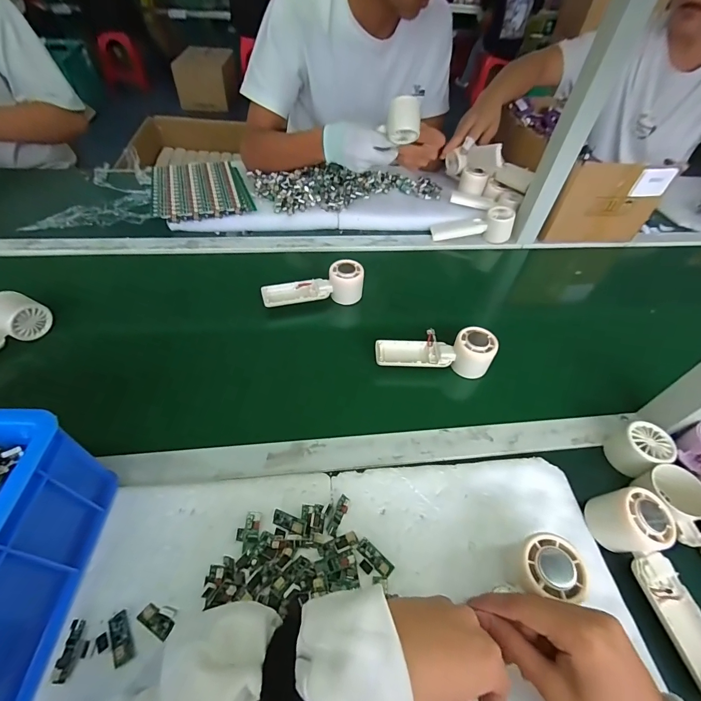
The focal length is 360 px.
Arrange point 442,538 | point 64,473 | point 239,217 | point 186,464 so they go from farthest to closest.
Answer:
1. point 239,217
2. point 186,464
3. point 442,538
4. point 64,473

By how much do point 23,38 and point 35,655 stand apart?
1203 millimetres

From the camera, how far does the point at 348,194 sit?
29.37 inches

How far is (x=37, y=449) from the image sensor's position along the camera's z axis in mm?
270

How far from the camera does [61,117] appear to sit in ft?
3.148

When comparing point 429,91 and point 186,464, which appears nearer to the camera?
point 186,464

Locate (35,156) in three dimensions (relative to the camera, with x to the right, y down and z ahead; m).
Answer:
(-0.864, -0.532, 0.985)

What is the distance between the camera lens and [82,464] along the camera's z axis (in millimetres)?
325

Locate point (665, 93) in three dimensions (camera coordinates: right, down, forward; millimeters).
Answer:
(781, -636, 890)

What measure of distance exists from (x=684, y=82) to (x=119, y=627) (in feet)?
4.742

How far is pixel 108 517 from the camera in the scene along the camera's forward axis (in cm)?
35.3

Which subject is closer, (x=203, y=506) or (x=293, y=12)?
(x=203, y=506)

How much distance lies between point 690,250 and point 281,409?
1.035 m

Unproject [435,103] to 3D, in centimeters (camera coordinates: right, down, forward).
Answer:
(20.7, -60.5, 87.9)

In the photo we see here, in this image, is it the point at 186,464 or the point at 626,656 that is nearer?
the point at 626,656

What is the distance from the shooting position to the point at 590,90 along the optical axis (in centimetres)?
54.1

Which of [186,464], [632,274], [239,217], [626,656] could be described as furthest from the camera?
[632,274]

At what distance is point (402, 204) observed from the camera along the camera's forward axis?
2.524ft

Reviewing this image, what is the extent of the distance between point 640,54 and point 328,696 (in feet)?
4.321

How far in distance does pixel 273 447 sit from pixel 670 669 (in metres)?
0.424

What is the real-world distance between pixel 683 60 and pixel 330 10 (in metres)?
0.824

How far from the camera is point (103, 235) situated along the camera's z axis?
2.265 ft

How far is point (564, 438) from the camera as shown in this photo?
18.11 inches
